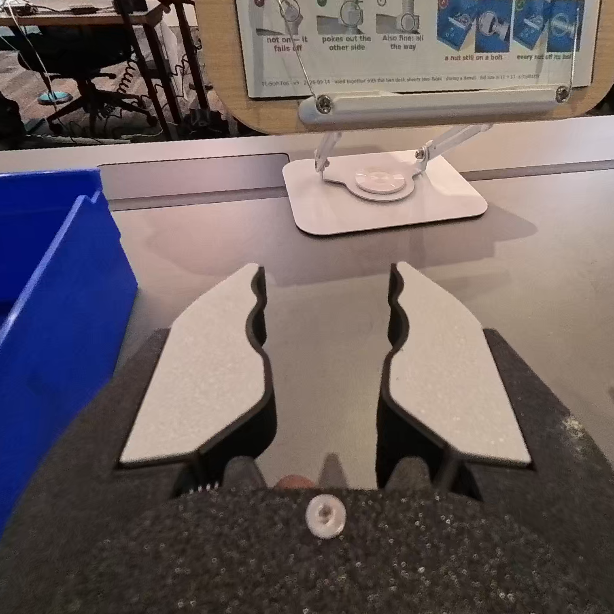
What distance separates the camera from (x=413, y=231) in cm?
33.6

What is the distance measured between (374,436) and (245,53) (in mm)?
269

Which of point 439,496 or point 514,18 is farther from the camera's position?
point 514,18

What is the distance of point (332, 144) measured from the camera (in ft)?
1.012

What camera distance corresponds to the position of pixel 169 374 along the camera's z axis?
0.267ft

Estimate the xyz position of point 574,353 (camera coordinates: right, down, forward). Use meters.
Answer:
(0.205, 0.035, 0.235)

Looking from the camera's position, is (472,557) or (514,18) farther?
(514,18)

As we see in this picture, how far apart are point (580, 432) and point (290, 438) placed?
6.67 inches

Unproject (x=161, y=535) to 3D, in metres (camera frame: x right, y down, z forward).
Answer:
(-0.020, 0.033, 0.051)

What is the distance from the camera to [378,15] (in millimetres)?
217

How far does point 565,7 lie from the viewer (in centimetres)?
22.7

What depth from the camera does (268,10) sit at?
212mm

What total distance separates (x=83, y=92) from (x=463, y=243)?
2794 millimetres

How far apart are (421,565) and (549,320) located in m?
0.281

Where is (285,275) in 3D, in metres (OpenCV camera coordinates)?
(-0.017, -0.030, 0.302)

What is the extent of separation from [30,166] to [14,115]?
7.541 ft

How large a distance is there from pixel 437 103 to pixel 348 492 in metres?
0.260

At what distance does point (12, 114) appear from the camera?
2.017 meters

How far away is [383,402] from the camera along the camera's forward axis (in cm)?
7.3

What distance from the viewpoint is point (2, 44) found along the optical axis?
1764mm

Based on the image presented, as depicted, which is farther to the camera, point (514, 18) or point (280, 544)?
point (514, 18)
